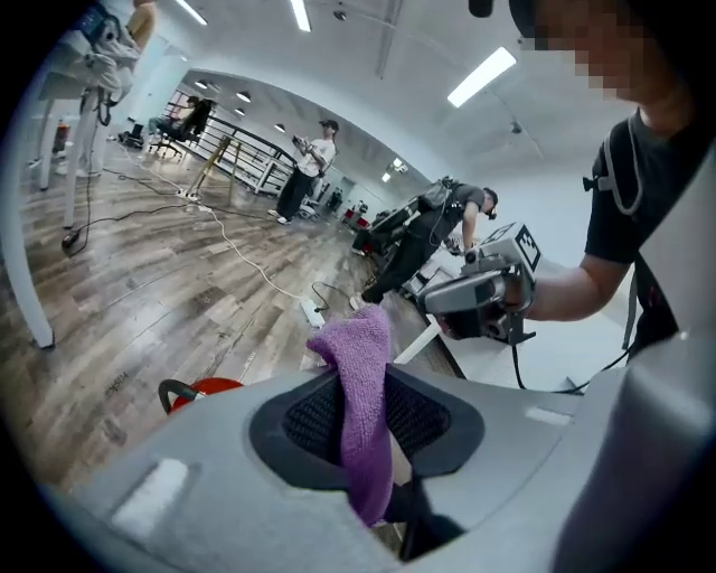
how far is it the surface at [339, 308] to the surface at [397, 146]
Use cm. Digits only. 316.6
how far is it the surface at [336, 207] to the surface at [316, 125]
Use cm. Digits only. 224.8
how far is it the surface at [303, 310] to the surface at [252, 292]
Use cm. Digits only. 33.0
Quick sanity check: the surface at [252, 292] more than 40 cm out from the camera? yes
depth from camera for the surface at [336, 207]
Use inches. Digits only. 178.1
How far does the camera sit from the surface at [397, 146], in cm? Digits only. 263.9
